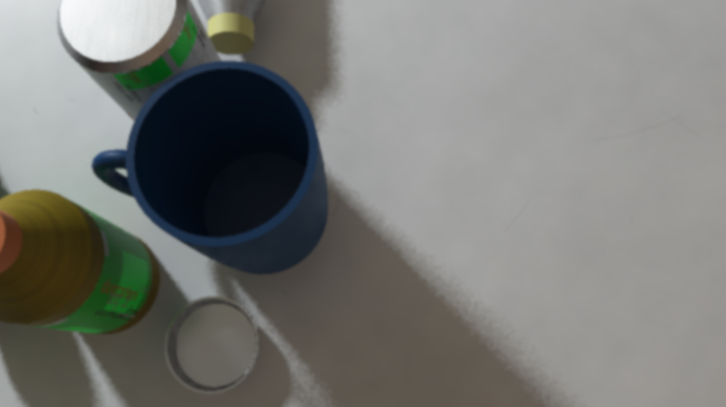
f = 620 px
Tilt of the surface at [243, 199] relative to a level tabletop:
0 degrees
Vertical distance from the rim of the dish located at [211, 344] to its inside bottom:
10 millimetres
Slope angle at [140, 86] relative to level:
90 degrees
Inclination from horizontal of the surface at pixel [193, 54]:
90 degrees
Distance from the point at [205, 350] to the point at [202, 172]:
109 millimetres
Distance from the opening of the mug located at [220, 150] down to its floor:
109 millimetres
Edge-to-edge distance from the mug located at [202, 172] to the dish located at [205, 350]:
18 millimetres
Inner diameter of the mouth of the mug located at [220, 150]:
82 millimetres
